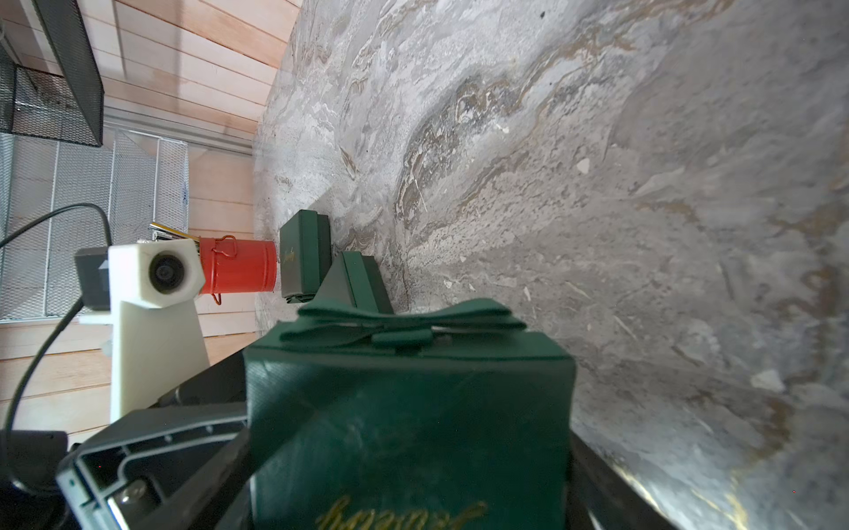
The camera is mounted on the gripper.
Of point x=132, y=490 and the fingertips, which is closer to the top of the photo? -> the fingertips
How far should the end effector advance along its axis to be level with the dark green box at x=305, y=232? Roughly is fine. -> about 9 inches
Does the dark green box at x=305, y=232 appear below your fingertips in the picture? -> no
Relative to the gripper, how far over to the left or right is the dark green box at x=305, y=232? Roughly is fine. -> left: 4 inches
